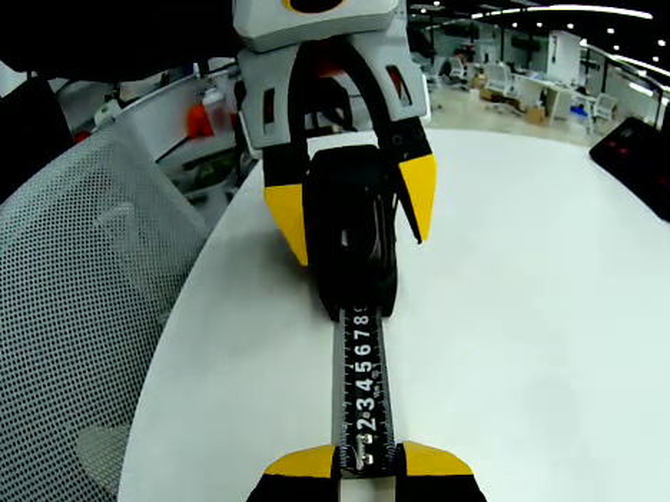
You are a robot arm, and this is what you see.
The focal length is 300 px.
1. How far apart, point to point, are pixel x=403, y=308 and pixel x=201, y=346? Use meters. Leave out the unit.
0.131
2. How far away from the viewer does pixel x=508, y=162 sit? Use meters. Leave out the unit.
0.350
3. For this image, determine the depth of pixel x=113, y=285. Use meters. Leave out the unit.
0.195
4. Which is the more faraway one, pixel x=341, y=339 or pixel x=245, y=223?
pixel x=245, y=223
